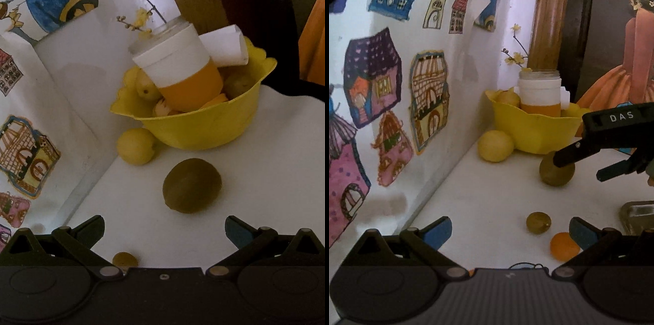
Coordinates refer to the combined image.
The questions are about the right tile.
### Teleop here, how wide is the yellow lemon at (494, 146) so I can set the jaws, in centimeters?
roughly 6.4 cm

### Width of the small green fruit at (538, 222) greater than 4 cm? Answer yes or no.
No

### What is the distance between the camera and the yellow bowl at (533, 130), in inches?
Around 11.9 in.

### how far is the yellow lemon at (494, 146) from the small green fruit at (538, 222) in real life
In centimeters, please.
About 15.2 cm.

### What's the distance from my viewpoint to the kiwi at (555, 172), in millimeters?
Roughly 274 mm.

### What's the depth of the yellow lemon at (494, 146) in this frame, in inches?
About 11.9 in.

